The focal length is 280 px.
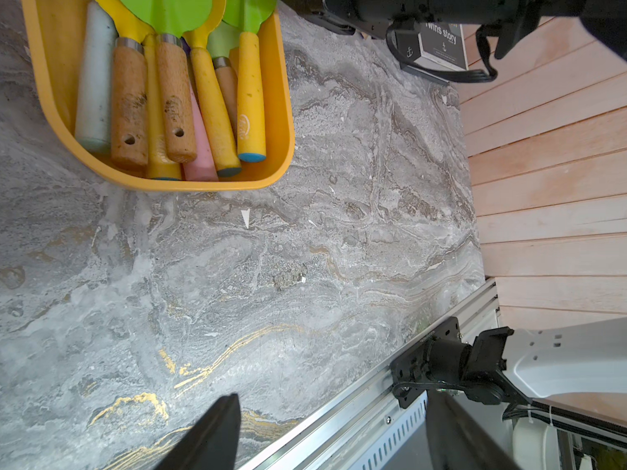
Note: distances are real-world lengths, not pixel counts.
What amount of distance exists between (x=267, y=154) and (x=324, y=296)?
0.169 meters

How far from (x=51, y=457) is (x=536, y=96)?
0.819 meters

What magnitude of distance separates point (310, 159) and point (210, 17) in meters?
0.155

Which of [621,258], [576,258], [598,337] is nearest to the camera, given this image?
[598,337]

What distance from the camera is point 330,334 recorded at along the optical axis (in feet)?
1.114

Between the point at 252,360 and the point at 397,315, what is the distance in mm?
234

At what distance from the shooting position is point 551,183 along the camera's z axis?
536mm

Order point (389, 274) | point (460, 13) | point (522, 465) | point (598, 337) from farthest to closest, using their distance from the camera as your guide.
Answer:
1. point (522, 465)
2. point (389, 274)
3. point (598, 337)
4. point (460, 13)

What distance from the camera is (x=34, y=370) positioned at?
0.196m

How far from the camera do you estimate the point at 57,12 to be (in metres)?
0.219

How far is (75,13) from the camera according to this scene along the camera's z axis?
22.6 cm

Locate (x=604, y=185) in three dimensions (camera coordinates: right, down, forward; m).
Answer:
(0.537, -0.086, 0.477)

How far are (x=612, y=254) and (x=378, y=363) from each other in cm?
49.6

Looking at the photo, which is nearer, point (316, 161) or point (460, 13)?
point (460, 13)

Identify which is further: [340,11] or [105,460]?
[105,460]

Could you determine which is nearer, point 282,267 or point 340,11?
point 340,11

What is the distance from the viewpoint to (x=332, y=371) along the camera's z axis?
1.104 feet

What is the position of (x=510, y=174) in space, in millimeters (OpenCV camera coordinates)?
(437, -124, 589)

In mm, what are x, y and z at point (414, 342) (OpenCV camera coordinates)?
(164, 164, 435)

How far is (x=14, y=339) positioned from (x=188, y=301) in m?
0.104

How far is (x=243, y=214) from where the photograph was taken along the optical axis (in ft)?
0.952

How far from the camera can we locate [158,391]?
0.767ft

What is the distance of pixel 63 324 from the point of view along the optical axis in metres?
0.207
